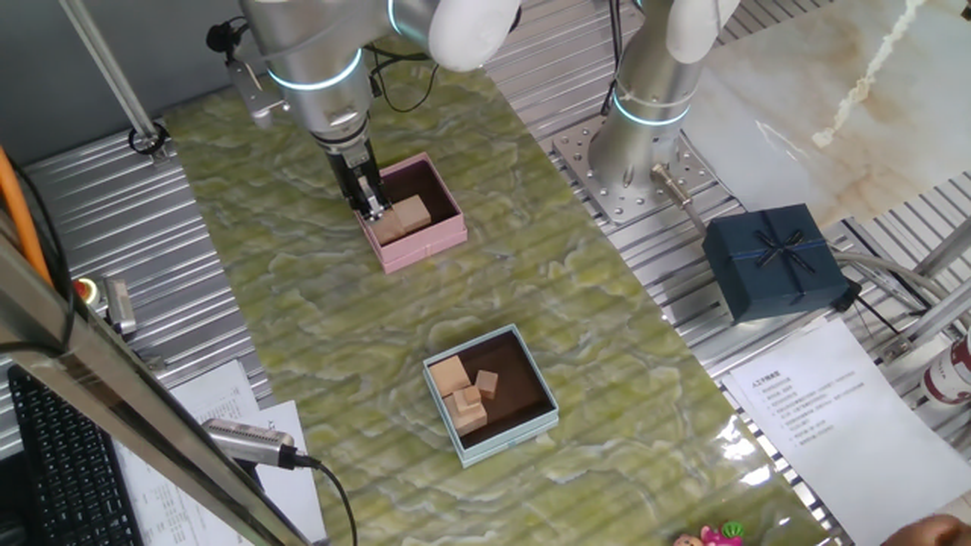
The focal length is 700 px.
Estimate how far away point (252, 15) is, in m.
0.647
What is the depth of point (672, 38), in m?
0.962
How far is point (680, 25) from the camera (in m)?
0.930
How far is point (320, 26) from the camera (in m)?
0.660
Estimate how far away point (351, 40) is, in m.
0.710
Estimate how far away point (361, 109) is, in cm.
78.4
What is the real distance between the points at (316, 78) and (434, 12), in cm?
14.9
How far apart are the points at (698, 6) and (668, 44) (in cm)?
7.8
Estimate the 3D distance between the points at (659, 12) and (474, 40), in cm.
40.0
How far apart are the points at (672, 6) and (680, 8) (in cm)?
1.1
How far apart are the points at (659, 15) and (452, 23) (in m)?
0.429
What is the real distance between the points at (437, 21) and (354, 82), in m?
0.148
